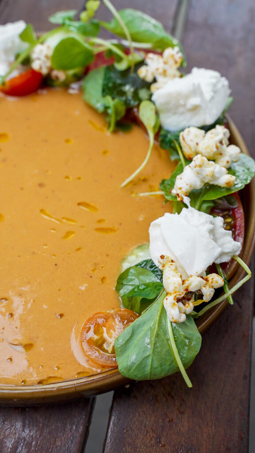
> Which is nearer to us in this shot, the microgreen sprig located at (151, 131) or the cluster of popcorn located at (183, 289)?
cluster of popcorn
> Which is nearer to us in this shot, the spot at (75, 3) or the green leaf garnish located at (155, 344)?
green leaf garnish located at (155, 344)
> Which is nearer to us in this shot, the spot at (217, 137) or the leaf stem located at (176, 353)?
leaf stem located at (176, 353)
> Estimate the distance that separates the cluster of popcorn located at (183, 289) and the microgreen sprig located at (151, 131). Give it in centimetres. A rough figure will do.
11
> At what distance from the camera does the spot at (210, 358) appear? Give it in centimetres. A rough figure will do.
30
> What's the distance from my viewpoint to the spot at (152, 347)? Give it in centimetres. A rough figure will do.
26
